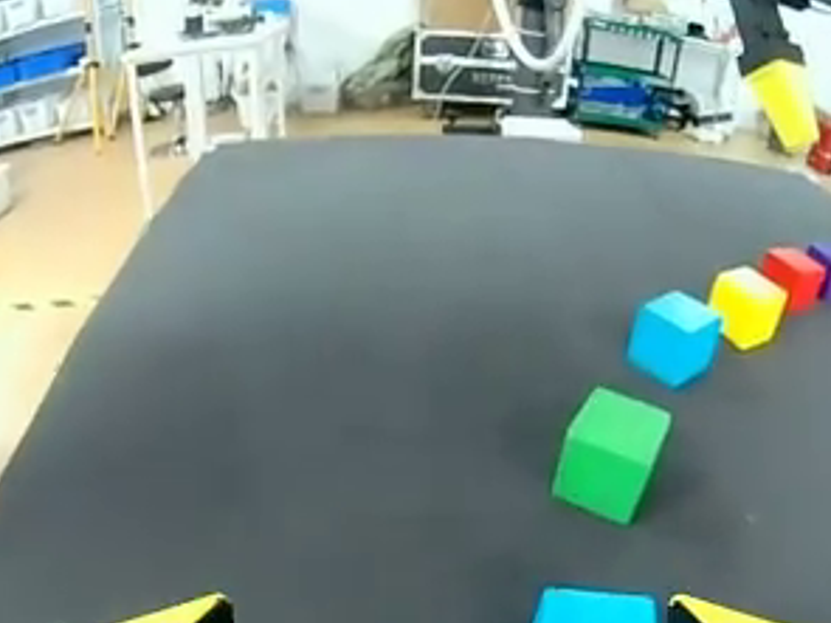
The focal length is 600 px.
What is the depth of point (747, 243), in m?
0.408
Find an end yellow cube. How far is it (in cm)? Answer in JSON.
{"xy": [750, 305], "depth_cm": 28.2}
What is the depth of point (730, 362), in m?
0.283
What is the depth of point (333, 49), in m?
3.486
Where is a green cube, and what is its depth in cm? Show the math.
Location: (618, 432)
Edges: (587, 507), (631, 398)
Size in pixels = √((631 − 587)² + (507 − 398)²) = 118 px
Real size ≈ 4.1 cm
Depth = focal length × real size / size in pixels = 600 × 4.1 / 118 = 20.8 cm
